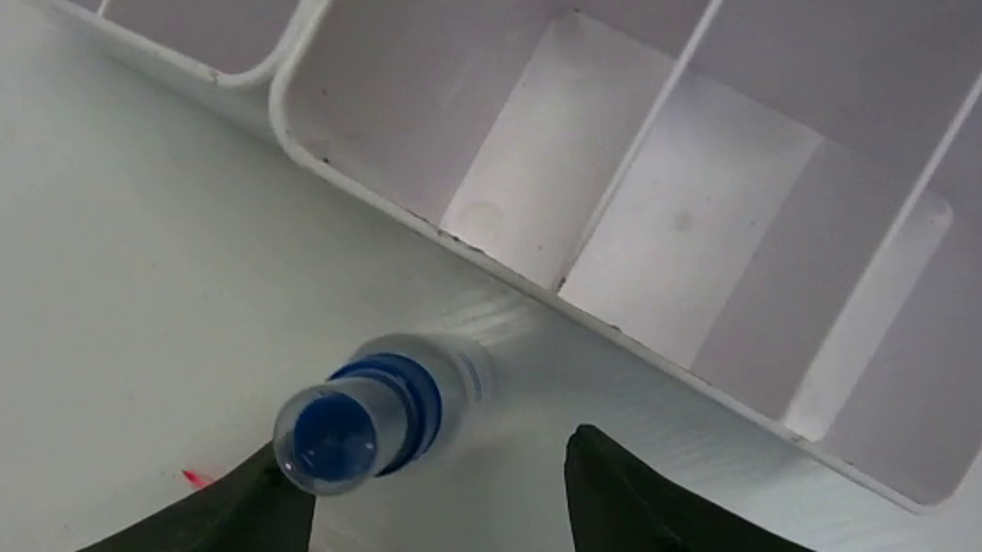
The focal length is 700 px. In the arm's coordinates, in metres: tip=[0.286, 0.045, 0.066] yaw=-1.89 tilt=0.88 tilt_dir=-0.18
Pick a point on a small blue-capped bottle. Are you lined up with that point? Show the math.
Small blue-capped bottle: at (408, 395)
Where the gripper would land if it went straight down: (440, 443)
Gap right in the picture ≈ 0.000 m
Gap up in the picture ≈ 0.012 m
Picture right, in the arm's axes = (cos(yaw), sin(yaw)) = (cos(-1.89), sin(-1.89)) = (-0.314, -0.949)
Picture up, in the arm's axes = (-sin(yaw), cos(yaw)) = (0.949, -0.314)
Move = gap right * picture right + gap up * picture up = 0.000 * (-0.314, -0.949) + 0.012 * (0.949, -0.314) = (0.011, -0.004) m
New position = tip + move = (0.286, 0.045) + (0.011, -0.004) = (0.297, 0.041) m
Length of the move = sqrt(0.011^2 + (-0.004)^2) = 0.012 m
Lined up (within 0.02 m)? 0.012 < 0.02, so yes
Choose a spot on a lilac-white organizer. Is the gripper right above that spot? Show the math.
Lilac-white organizer: at (709, 126)
Where the gripper would land if it went straight down: (440, 443)
Gap right in the picture ≈ 0.072 m
Gap up in the picture ≈ 0.089 m
Picture right, in the arm's axes = (cos(yaw), sin(yaw)) = (cos(-1.89), sin(-1.89)) = (-0.314, -0.949)
Picture up, in the arm's axes = (-sin(yaw), cos(yaw)) = (0.949, -0.314)
Move = gap right * picture right + gap up * picture up = 0.072 * (-0.314, -0.949) + 0.089 * (0.949, -0.314) = (0.062, -0.096) m
New position = tip + move = (0.286, 0.045) + (0.062, -0.096) = (0.348, -0.051) m
Length of the move = sqrt(0.062^2 + (-0.096)^2) = 0.114 m
Lined up (within 0.02 m)? 0.114 >= 0.02, so no
